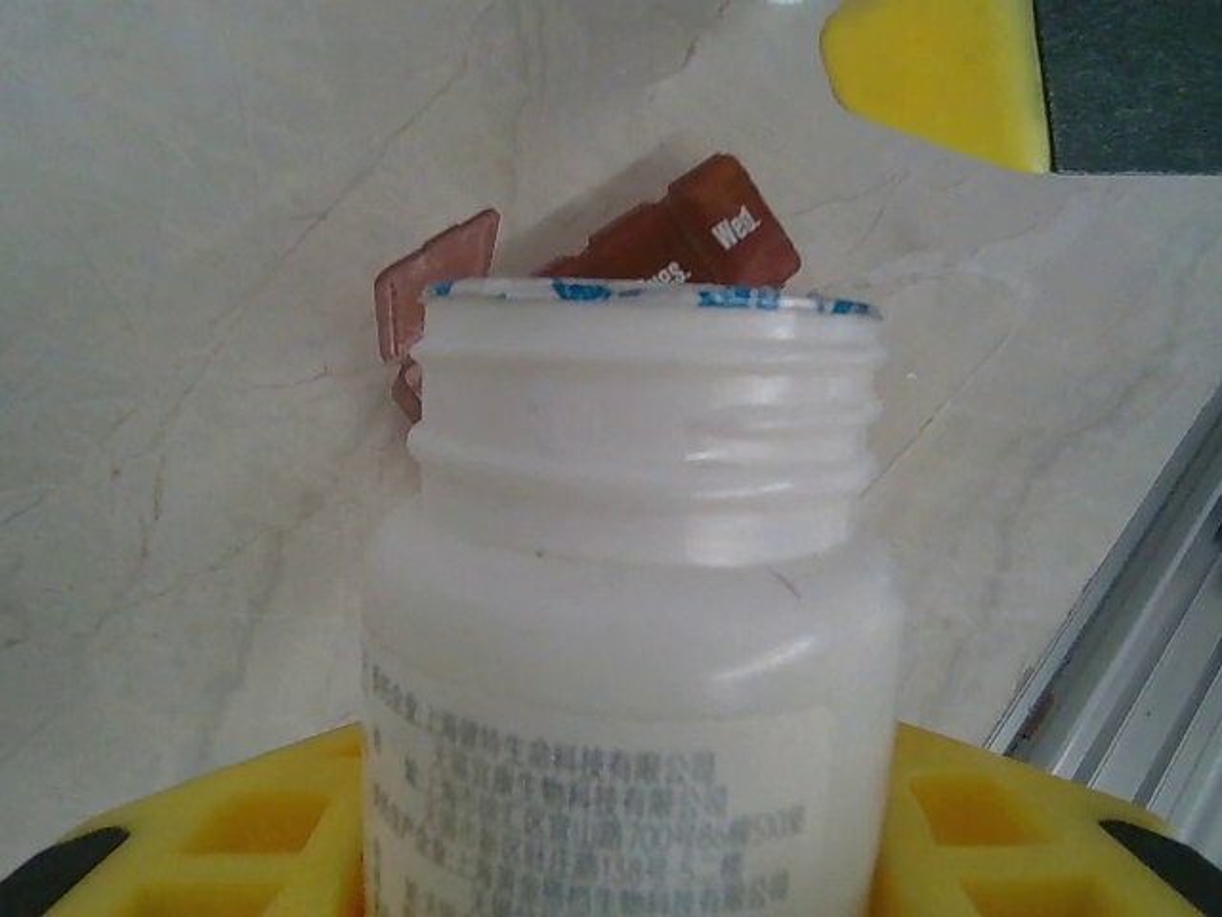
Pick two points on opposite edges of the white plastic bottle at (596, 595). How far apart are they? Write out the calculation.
Actual size ≈ 4.2 cm
Opposite edges: (365, 595), (898, 595)
Size in the image = 898 - 365 = 533 px
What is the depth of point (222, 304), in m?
0.174
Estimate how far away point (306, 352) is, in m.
0.180
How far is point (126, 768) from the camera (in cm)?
15.8
